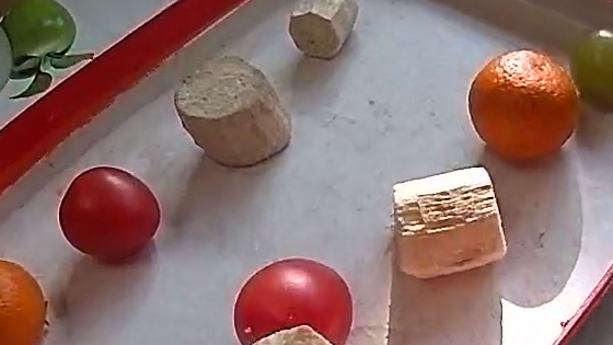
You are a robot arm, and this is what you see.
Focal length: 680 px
Input: Looking at this image, is the cut chunk seen at x=448, y=219 narrow enough for a gripper whose fingers open to 2.5 inches? True or false?
Output: true
Input: Centring the cut chunk seen at x=448, y=219 horizontally in the frame: does it need to travel right or left?
Output: left
